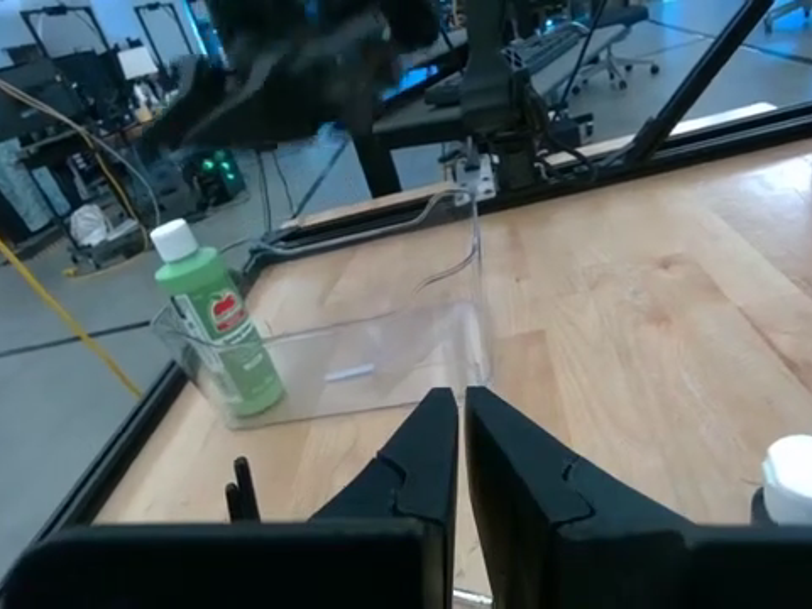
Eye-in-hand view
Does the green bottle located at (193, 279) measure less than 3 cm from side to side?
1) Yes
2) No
2
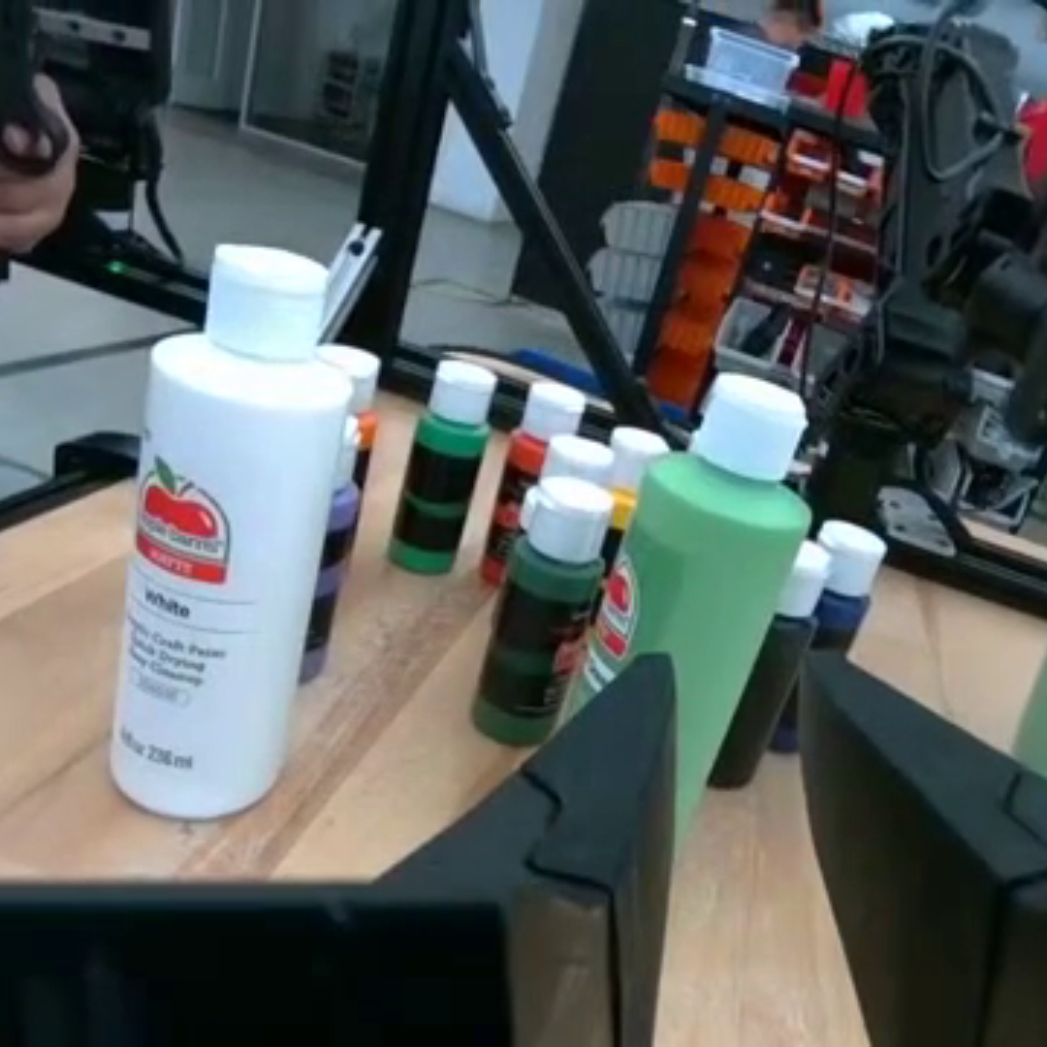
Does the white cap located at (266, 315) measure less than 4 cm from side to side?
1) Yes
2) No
1
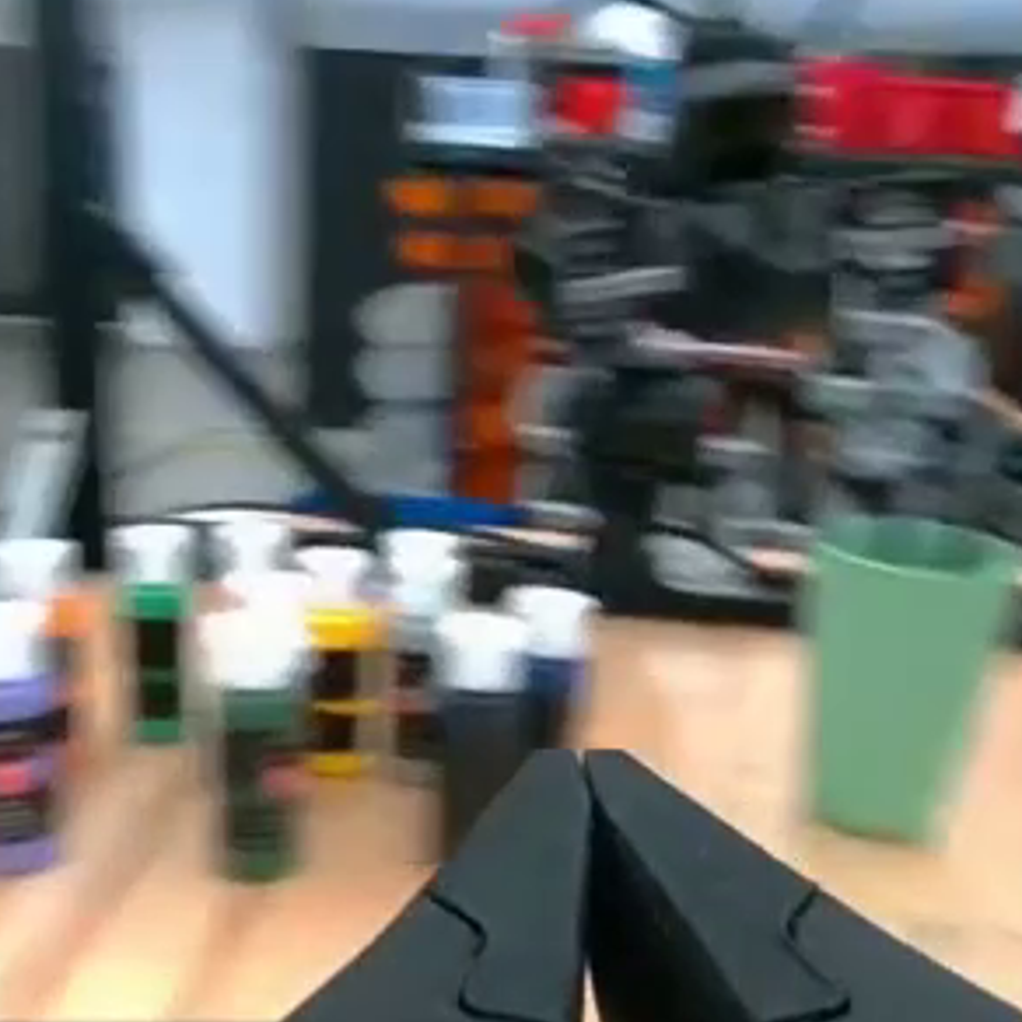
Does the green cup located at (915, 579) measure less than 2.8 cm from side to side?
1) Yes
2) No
2
